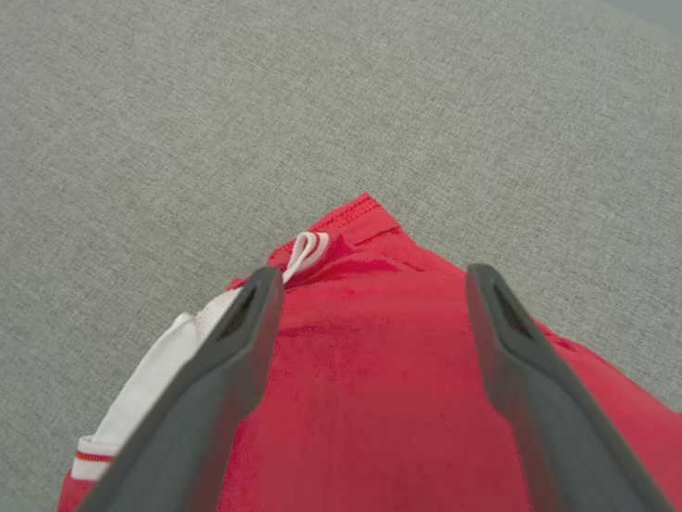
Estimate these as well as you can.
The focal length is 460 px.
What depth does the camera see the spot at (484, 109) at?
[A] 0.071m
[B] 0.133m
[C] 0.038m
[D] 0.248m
[D] 0.248m
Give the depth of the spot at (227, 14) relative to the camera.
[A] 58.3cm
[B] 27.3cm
[B] 27.3cm
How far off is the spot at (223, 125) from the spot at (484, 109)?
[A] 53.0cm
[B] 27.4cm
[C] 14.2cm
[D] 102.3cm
[C] 14.2cm
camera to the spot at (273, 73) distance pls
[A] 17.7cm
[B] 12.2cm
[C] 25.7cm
[C] 25.7cm
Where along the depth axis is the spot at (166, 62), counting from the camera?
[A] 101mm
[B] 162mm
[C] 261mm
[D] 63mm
[C] 261mm
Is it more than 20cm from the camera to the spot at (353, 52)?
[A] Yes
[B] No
[A] Yes
